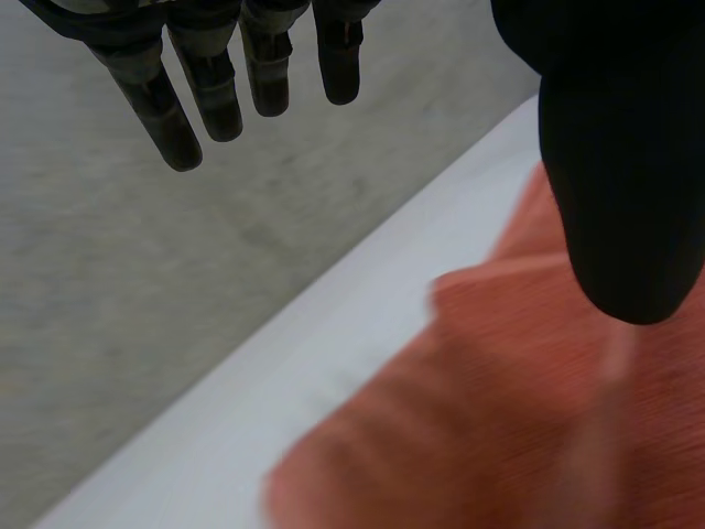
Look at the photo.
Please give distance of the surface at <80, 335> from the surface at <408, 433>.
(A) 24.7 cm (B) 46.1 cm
(B) 46.1 cm
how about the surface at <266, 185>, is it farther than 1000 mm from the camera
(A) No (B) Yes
(A) No
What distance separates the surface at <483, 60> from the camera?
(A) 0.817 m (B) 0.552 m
(A) 0.817 m
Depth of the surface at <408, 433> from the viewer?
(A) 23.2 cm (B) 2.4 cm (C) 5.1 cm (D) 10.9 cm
(A) 23.2 cm
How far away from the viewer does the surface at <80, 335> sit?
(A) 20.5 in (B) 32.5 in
(A) 20.5 in
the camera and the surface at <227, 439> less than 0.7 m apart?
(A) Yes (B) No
(A) Yes
